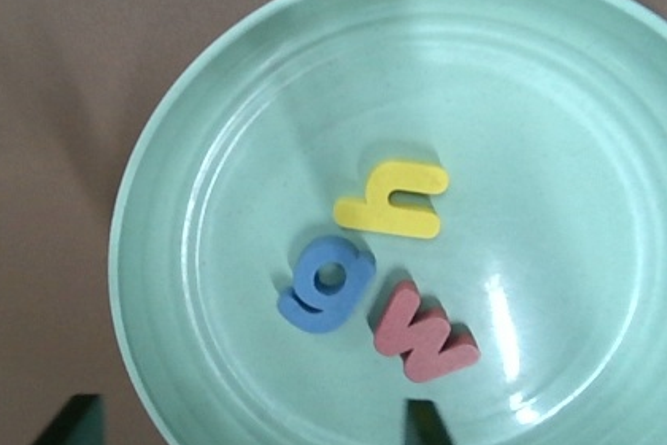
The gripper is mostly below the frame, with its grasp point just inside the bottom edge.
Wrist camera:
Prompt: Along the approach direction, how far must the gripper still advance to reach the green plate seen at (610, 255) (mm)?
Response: 35 mm

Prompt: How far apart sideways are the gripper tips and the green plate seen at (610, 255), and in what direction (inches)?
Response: 4 in right

